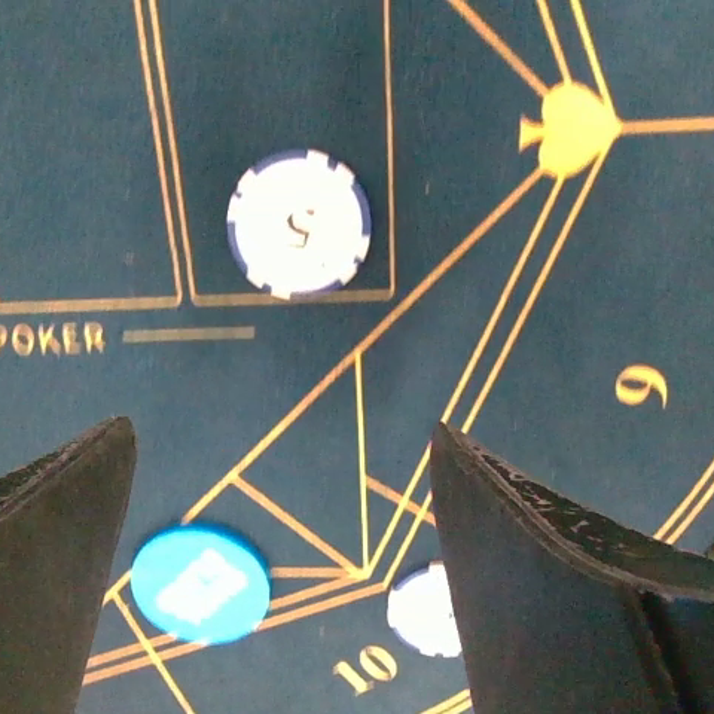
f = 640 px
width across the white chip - 3.9 centimeters.
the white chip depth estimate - 17.9 centimeters.
